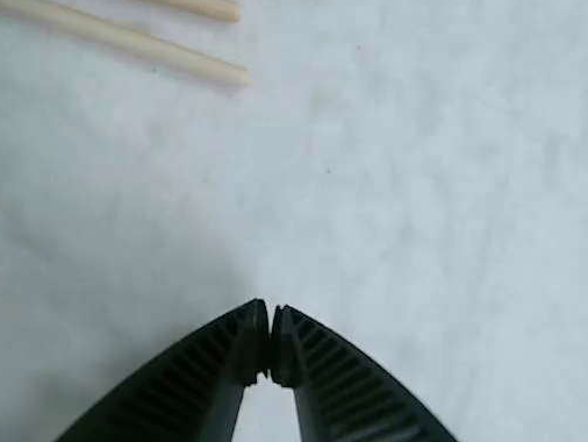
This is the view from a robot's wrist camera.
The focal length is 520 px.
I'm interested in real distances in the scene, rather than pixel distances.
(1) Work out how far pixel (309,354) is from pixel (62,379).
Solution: roughly 3.0 in
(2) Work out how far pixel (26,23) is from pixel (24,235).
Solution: roughly 2.4 in
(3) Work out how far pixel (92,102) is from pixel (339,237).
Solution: roughly 3.3 in
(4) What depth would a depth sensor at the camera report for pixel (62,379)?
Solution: 5.7 in from the camera.
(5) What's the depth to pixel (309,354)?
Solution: Around 4.3 in.
